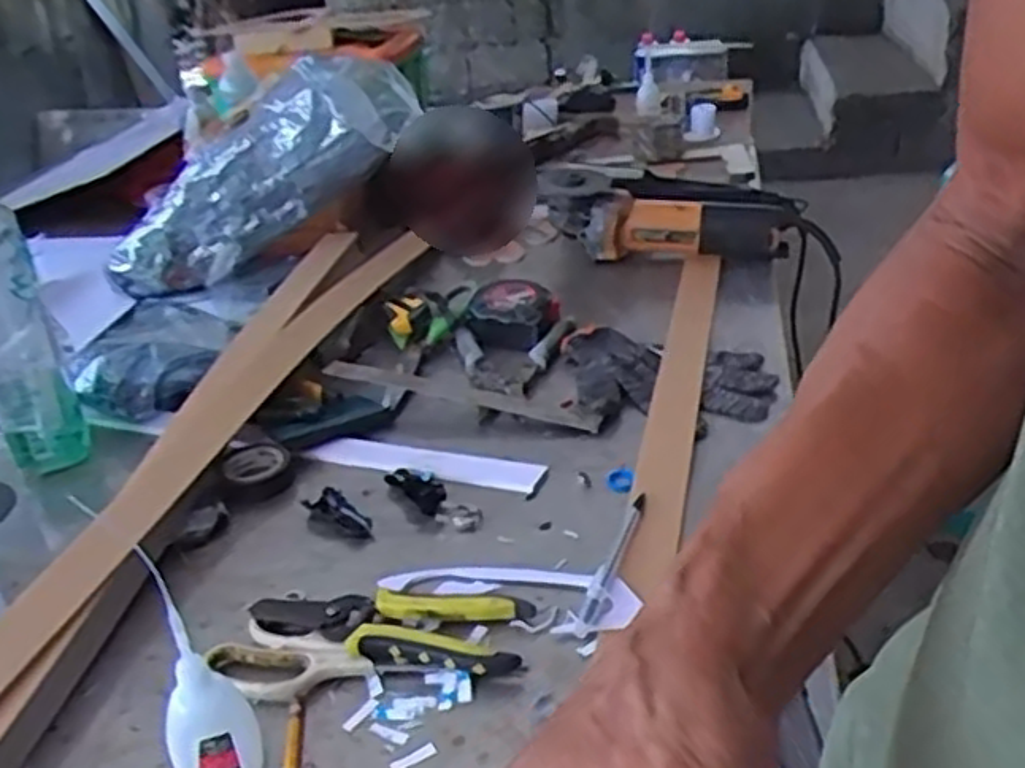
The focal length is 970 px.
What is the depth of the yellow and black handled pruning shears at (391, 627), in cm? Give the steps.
Edges: (250, 605), (526, 622)
True span across the line of sight: about 17.0 cm
Apparent span = sqrt((526 - 250)^2 + (622 - 605)^2) = 277 px
Distance from the camera = focal length * true span / apparent span = 970 * 17.0 / 277 = 59.5 cm
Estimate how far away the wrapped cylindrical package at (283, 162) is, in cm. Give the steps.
Edges: (131, 296), (390, 63)
True span across the line of sight: about 39.5 cm
Apparent span = sqrt((390 - 131)^2 + (296 - 63)^2) = 348 px
Distance from the camera = focal length * true span / apparent span = 970 * 39.5 / 348 = 110.1 cm
